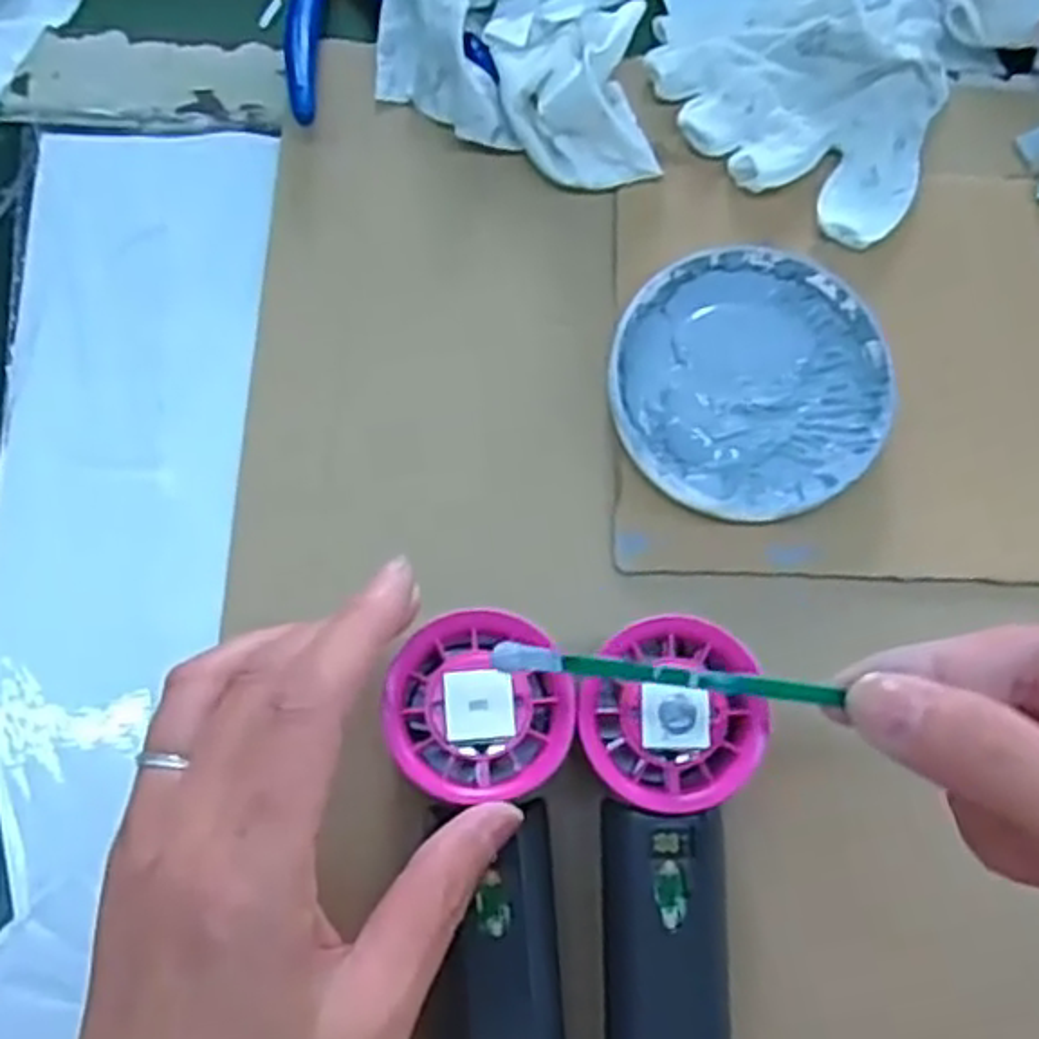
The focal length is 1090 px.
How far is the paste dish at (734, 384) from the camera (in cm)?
39.5
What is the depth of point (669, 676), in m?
0.26
